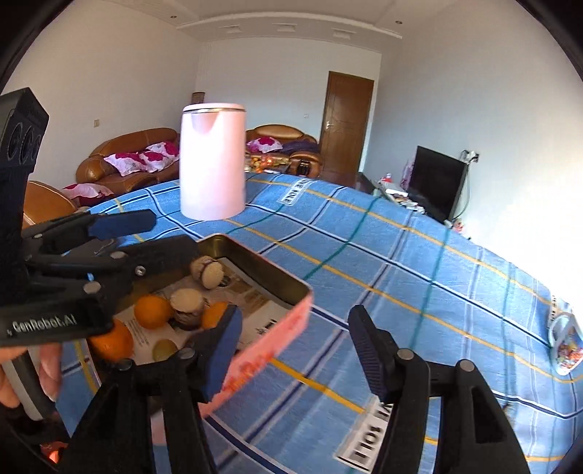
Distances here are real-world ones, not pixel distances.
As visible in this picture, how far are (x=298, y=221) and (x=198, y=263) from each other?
222 millimetres

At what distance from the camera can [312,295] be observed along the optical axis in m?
0.201

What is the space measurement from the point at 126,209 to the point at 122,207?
0.037 feet

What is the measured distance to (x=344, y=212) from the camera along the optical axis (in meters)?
0.403

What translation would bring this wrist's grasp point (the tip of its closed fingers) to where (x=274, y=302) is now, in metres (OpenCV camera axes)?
(-0.023, 0.019, 0.113)

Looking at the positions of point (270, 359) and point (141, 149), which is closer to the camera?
point (270, 359)

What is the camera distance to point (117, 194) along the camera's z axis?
1.439 metres

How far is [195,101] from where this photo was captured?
11.038 ft

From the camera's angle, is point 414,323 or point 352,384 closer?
point 352,384

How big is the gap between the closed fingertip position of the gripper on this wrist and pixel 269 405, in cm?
8.9

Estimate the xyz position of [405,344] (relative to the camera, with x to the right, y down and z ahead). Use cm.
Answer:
(11.9, 10.1, 20.6)

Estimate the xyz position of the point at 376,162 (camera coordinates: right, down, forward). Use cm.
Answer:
(137.4, -149.3, 338.3)

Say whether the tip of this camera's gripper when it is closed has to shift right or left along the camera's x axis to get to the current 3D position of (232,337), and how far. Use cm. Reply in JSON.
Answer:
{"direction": "left", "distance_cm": 3.1}

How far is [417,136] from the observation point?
2.001 metres

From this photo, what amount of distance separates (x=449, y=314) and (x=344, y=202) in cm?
27.4

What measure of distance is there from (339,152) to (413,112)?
2063mm

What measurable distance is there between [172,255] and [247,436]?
138mm

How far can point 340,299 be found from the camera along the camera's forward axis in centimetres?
26.0

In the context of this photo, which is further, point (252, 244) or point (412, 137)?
point (412, 137)

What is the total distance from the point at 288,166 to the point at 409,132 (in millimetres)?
1709

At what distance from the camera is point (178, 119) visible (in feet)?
10.258

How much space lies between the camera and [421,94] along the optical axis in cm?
178.8

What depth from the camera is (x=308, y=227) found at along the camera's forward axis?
0.400 m

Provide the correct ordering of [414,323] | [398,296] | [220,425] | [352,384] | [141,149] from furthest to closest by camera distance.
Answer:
1. [141,149]
2. [398,296]
3. [414,323]
4. [352,384]
5. [220,425]

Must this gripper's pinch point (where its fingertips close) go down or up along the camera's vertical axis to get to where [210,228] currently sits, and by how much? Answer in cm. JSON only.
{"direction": "up", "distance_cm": 7.7}

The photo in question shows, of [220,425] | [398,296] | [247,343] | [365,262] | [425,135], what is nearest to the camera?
[220,425]

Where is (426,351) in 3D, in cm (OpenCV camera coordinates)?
(14.6, 11.1, 19.9)
